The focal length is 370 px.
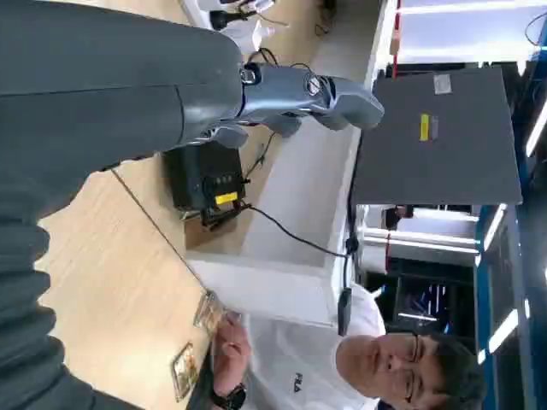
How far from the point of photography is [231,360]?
73.7 centimetres

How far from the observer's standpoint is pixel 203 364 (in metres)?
0.742

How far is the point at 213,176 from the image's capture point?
0.592 meters

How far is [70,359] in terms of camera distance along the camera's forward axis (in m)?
0.424

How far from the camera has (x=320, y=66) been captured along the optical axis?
126.0 centimetres
